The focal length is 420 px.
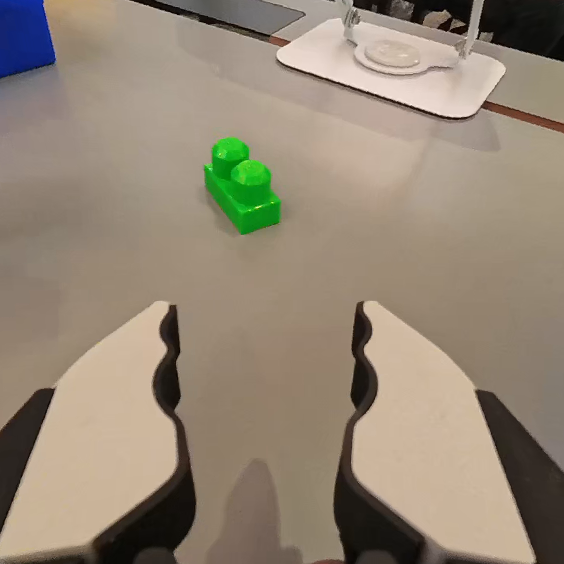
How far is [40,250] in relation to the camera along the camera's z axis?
0.279 m

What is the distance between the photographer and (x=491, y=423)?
3.17 inches

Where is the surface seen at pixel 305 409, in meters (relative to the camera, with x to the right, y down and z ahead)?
(0.012, 0.068, 0.213)

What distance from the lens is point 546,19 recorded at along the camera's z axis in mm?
1321

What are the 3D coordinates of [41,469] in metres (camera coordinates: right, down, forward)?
(-0.042, 0.033, 0.067)

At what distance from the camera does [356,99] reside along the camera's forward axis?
453 millimetres

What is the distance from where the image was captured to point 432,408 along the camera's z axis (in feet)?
0.276

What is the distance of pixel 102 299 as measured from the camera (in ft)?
0.833

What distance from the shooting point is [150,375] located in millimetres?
91

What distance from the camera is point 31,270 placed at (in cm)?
26.6

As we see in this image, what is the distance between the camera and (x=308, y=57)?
50.6cm

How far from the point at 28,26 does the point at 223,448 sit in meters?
0.452

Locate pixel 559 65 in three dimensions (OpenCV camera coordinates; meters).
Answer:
(0.322, -0.246, 0.541)
